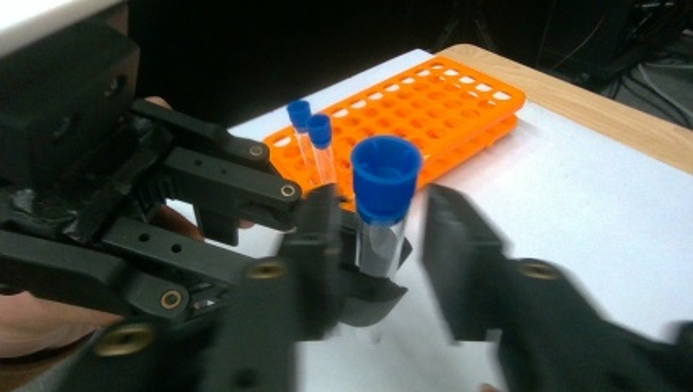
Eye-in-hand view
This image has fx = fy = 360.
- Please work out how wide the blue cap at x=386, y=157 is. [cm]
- 1.1 centimetres
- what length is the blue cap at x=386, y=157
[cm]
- 1.8 centimetres
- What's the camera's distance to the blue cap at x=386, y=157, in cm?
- 7.0 centimetres
